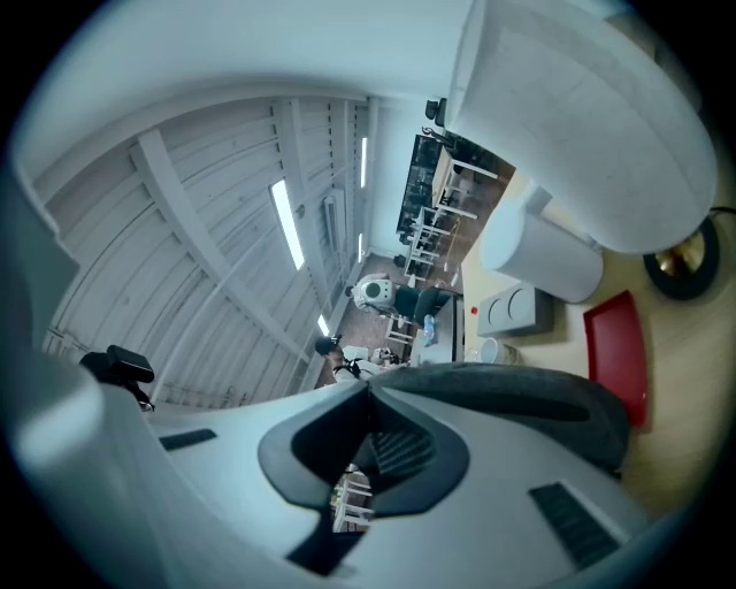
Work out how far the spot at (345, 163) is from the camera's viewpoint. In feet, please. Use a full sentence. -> The range from the camera to the spot at (345, 163) is 10.9 ft.
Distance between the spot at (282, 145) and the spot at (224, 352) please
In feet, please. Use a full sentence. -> Between the spot at (282, 145) and the spot at (224, 352), the distance is 9.4 ft.
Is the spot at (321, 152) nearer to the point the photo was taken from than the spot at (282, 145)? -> no
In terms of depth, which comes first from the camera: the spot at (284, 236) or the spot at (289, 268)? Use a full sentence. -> Of the spot at (289, 268) and the spot at (284, 236), the one nearer the lens is the spot at (284, 236).
